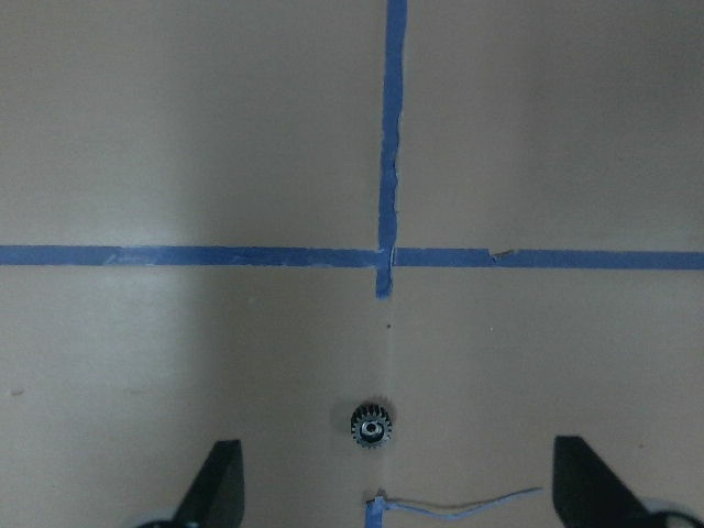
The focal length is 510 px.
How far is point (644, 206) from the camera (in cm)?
27.5
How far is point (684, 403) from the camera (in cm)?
29.5
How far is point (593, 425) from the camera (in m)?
0.29
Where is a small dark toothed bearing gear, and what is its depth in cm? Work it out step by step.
Position in the image: (370, 417)
Endpoints: (371, 403), (371, 448)
Span in the image = 448 − 403 = 45 px
True span ≈ 2.4 cm
Distance = focal length × true span ÷ span in the image = 510 × 2.4 ÷ 45 = 27.2 cm
